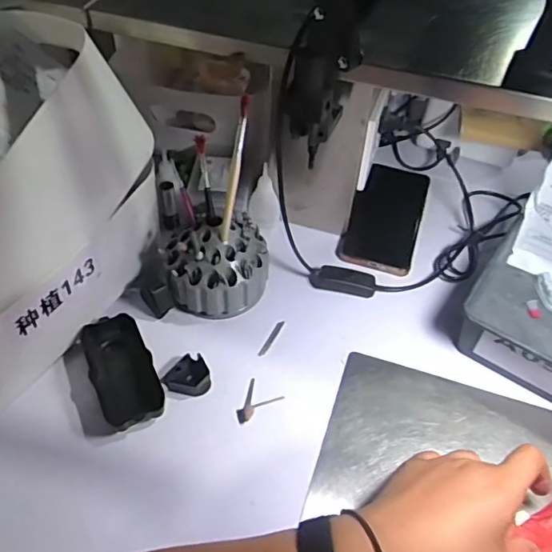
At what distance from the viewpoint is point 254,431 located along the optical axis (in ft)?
1.550

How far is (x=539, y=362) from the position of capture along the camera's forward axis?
1.561 ft

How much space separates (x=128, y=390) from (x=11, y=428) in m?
0.102

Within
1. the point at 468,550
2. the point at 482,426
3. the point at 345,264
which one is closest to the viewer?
the point at 468,550

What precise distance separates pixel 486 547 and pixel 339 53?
1.122 feet

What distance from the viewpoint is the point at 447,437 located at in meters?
0.484

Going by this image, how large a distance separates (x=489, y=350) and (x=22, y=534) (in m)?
0.415

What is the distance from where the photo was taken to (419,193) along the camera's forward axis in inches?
26.46

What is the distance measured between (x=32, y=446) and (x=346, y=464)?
0.860 feet

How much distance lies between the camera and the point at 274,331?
54.7cm

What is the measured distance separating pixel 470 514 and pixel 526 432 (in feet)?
0.542

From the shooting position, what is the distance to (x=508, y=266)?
0.613m

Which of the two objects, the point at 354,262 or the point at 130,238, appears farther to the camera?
the point at 354,262

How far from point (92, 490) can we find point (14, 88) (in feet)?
1.171

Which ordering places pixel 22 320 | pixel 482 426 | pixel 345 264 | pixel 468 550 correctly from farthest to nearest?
pixel 345 264 > pixel 482 426 > pixel 22 320 > pixel 468 550

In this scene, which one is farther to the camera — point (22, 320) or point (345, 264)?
point (345, 264)

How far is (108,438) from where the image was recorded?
46.6 centimetres

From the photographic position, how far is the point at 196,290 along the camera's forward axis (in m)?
0.523

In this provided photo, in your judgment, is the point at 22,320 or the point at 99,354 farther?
the point at 99,354

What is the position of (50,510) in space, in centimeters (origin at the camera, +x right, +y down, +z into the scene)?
(-17.4, 18.0, 42.6)

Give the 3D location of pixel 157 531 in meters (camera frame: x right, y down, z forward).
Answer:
(-0.089, 0.191, 0.413)

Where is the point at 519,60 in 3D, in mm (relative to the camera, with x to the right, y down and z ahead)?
(199, -176, 450)

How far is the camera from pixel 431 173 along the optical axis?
2.190 ft
